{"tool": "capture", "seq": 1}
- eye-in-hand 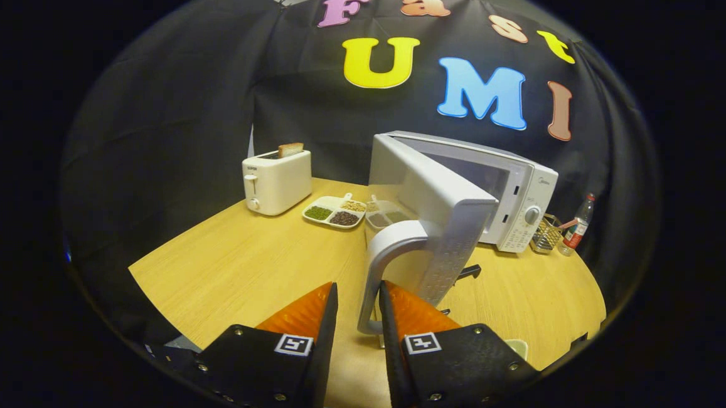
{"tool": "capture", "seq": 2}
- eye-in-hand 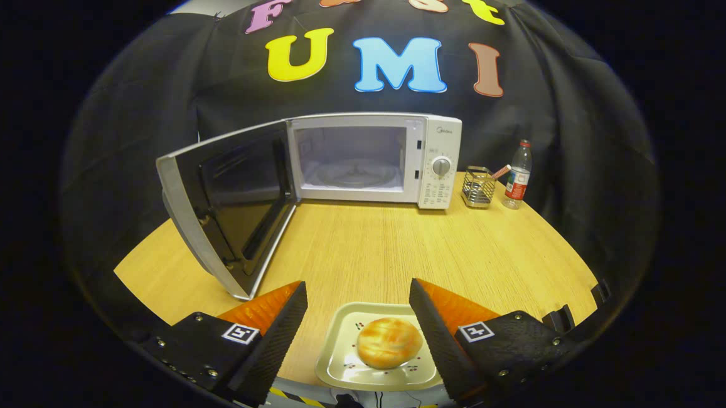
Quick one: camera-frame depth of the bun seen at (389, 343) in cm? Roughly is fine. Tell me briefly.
I'd estimate 14 centimeters.
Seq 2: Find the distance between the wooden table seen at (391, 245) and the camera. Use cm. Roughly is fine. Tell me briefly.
That's 35 centimeters.
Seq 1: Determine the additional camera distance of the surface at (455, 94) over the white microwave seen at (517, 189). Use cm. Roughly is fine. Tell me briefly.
The surface at (455, 94) is farther by 27 centimeters.
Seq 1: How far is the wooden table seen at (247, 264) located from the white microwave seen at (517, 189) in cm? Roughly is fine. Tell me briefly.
Looks like 55 centimeters.
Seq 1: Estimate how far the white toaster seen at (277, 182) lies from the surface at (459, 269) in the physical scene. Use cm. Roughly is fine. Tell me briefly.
Straight line: 46 centimeters.
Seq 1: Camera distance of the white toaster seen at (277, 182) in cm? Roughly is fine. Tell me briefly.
47 centimeters from the camera.
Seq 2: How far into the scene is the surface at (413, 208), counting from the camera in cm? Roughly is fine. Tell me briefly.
About 46 centimeters.
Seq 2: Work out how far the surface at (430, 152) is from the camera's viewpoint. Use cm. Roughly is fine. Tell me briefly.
It's roughly 39 centimeters from the lens.
